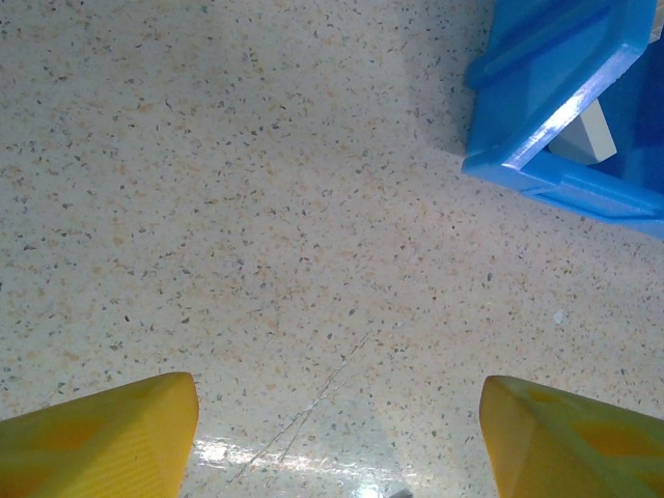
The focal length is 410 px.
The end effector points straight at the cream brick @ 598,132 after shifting 15.3 cm right and 2.6 cm up.
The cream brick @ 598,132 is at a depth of 23.7 cm.
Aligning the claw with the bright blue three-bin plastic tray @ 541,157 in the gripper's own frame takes 10.0 cm right and 2.3 cm up.
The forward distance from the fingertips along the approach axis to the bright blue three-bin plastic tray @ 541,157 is 13.3 cm.
